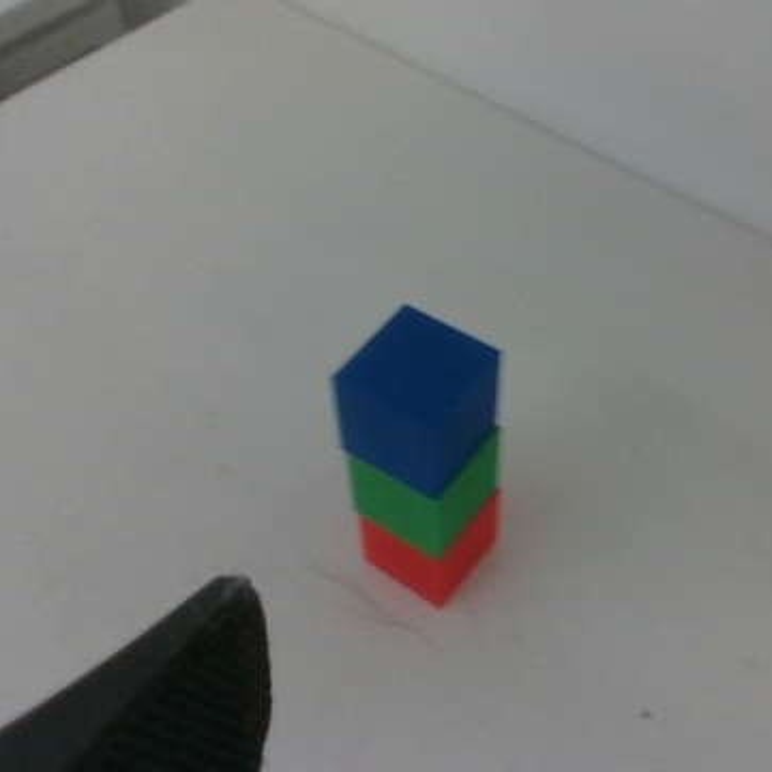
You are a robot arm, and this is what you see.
Checking alignment with the blue cube at (414, 384): does the arm go left or right? Use a full sentence.
Answer:
To line up with the blue cube at (414, 384), the gripper must shift left.
How far must I push the gripper forward so the fingertips line up with the blue cube at (414, 384)? Report lengths in mm. Use a full sentence.
Answer:
The axial distance from the jaws to the blue cube at (414, 384) is 264 millimeters.
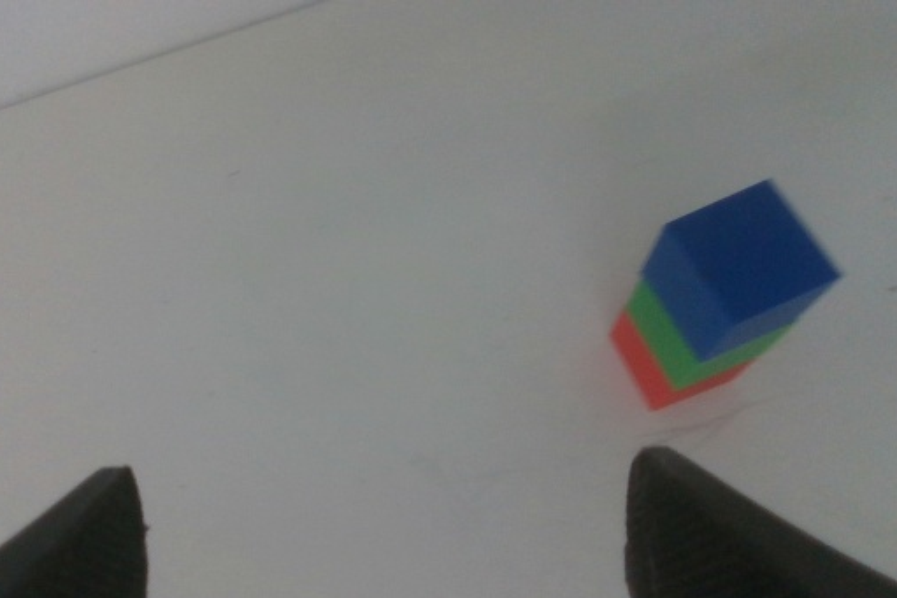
Checking alignment with the blue cube at (738, 272): does the arm go left or right? Use a full sentence.
Answer:
To line up with the blue cube at (738, 272), the gripper must shift right.
How far must I push the gripper forward so the fingertips line up with the blue cube at (738, 272)? Report lengths in mm. Use a full sentence.
Answer:
The axial distance from the jaws to the blue cube at (738, 272) is 203 millimeters.
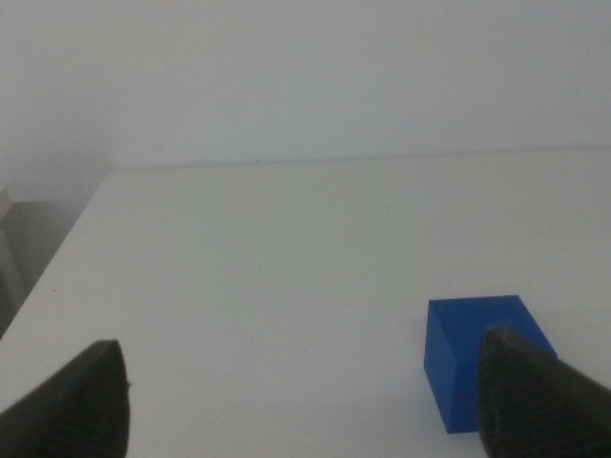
Checking alignment with the blue cube at (462, 318): does the arm go left or right? Use a full sentence.
Answer:
To line up with the blue cube at (462, 318), the gripper must shift right.
How far must I push the gripper forward so the fingertips line up with the blue cube at (462, 318)? Report lengths in mm. Use a full sentence.
Answer:
The axial distance from the jaws to the blue cube at (462, 318) is 166 millimeters.
